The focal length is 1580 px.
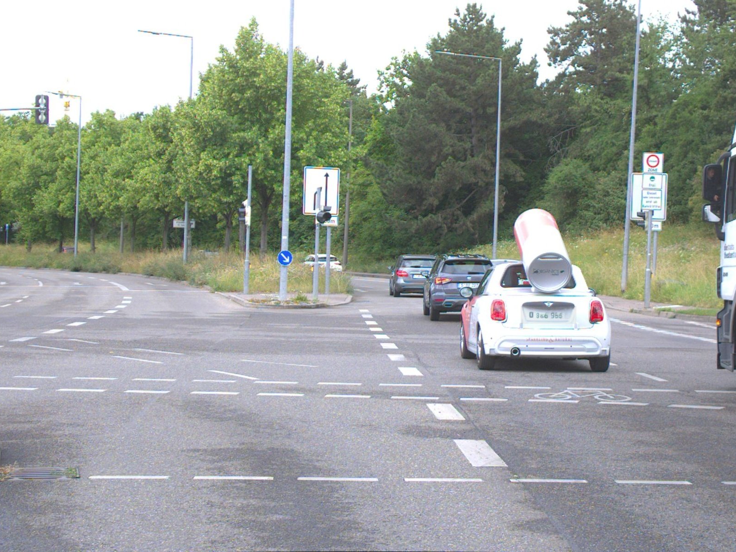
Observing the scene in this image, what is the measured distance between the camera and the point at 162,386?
17.2 meters

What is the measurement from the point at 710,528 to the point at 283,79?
54.1m

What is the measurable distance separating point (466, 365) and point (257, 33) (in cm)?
4304

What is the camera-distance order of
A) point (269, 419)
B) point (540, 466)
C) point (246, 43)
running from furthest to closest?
point (246, 43) > point (269, 419) > point (540, 466)

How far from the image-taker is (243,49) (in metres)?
62.7

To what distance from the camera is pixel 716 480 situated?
10.6 metres

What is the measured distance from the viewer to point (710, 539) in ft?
27.7

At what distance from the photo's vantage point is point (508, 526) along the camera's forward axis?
28.9ft

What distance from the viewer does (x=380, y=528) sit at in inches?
337

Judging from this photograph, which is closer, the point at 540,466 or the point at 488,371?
the point at 540,466

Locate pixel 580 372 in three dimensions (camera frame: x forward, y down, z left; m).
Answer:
(20.68, 1.25, -2.78)

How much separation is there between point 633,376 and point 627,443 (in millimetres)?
7322

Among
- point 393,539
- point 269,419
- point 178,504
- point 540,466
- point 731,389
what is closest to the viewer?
point 393,539

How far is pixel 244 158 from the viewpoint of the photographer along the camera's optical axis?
6092 cm

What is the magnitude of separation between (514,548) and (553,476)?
8.41 feet

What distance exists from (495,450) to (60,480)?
11.1 feet

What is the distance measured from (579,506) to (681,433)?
168 inches

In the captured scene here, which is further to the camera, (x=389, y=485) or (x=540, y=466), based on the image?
(x=540, y=466)

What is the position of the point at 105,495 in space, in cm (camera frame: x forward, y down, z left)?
(961, 133, 160)

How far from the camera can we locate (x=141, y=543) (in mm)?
8095

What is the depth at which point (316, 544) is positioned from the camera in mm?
8114

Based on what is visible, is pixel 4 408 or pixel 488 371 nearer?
pixel 4 408

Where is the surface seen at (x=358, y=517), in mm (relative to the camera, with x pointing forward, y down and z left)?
(8817, 1344, 54)
